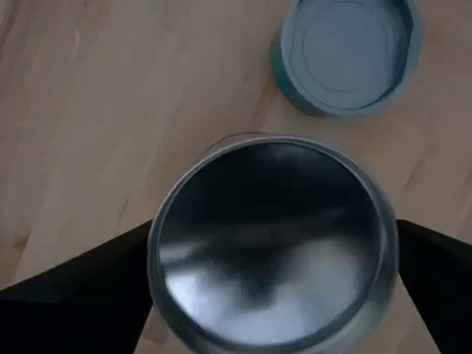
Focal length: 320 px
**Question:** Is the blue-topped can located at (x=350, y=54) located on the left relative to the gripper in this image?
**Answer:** no

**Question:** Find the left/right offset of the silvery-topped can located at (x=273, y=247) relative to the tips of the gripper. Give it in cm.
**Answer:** It's 0.5 centimetres to the left.

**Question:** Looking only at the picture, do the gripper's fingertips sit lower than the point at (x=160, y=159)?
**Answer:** Yes.

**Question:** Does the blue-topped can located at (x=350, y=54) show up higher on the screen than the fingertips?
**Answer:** Yes.

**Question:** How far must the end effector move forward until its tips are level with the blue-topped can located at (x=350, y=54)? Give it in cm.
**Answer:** About 6.1 centimetres.

